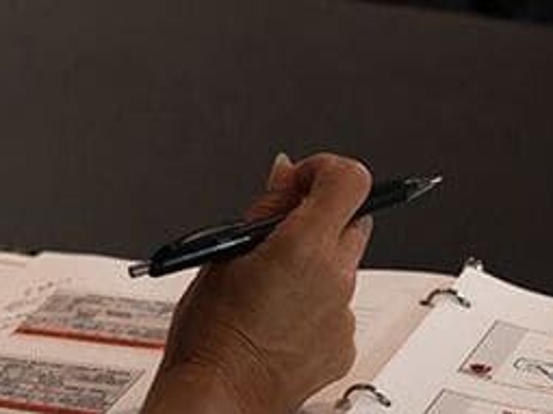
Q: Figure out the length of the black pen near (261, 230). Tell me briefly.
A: The true length of the black pen near (261, 230), not its pixel size, is 0.14 m.
